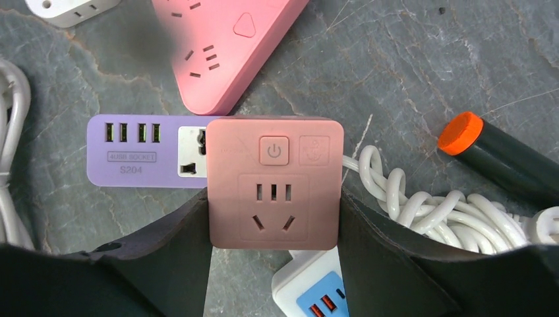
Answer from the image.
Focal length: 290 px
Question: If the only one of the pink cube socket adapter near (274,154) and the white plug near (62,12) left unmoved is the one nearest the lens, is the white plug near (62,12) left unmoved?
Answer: No

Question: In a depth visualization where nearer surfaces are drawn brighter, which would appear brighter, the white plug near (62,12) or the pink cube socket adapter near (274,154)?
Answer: The pink cube socket adapter

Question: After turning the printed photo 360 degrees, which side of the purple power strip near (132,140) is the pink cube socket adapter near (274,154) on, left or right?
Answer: Right

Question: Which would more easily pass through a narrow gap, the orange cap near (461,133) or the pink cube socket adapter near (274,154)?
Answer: The orange cap

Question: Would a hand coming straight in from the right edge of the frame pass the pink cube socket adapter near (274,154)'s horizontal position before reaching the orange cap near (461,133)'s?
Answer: No

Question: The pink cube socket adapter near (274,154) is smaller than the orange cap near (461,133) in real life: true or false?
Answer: False

